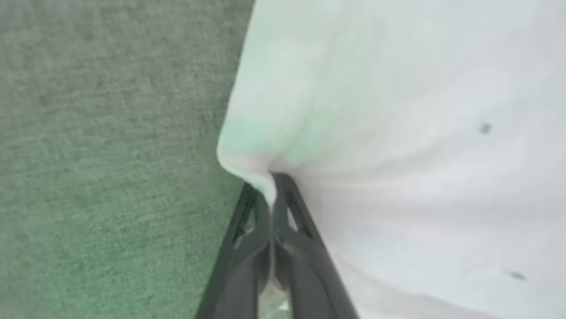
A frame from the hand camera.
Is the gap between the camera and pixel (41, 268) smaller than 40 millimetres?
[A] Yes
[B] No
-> B
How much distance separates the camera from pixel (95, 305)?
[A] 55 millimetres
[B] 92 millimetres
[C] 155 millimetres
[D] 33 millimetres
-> B
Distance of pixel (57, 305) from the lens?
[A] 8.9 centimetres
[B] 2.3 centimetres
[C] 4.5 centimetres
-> A
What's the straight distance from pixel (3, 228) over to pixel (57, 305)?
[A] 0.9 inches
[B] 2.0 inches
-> A
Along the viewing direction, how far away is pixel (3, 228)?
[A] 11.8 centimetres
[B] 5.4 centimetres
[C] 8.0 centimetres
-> C
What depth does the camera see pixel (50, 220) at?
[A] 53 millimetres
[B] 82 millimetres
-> B
